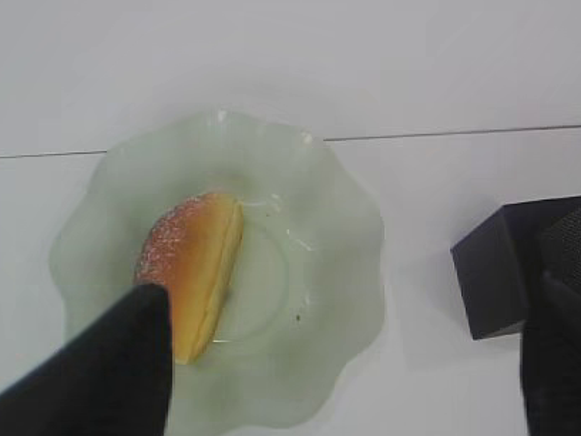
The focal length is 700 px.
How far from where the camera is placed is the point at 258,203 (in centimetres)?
53.9

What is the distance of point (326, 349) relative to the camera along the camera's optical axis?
1.583ft

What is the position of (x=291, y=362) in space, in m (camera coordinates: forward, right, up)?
(0.493, 0.001, -0.098)

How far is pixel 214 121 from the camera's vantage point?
50.9 cm

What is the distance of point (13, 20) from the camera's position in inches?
22.47

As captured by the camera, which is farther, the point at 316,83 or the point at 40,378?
the point at 316,83

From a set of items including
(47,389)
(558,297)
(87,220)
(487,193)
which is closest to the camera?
(47,389)

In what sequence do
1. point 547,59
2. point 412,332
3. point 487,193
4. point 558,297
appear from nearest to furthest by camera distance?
1. point 558,297
2. point 412,332
3. point 487,193
4. point 547,59

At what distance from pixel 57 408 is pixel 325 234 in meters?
0.442

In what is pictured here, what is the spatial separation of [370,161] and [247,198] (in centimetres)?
10.8

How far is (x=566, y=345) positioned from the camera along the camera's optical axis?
100 millimetres

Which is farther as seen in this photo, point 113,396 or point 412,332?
point 412,332

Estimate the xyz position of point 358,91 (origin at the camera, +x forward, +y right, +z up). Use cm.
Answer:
(58.7, 5.7, 10.7)

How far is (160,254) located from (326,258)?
0.126 meters

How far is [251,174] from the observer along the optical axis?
53.1 centimetres

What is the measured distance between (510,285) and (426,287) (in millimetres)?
93

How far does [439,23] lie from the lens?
24.34 inches

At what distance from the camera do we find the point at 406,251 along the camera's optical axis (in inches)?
21.58

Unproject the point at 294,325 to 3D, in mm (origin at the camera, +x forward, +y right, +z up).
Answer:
(517, 3, -77)

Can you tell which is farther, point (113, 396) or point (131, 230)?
point (131, 230)

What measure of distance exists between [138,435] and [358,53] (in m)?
0.528

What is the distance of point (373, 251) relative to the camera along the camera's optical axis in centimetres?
49.0

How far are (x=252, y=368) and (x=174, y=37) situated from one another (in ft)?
0.908
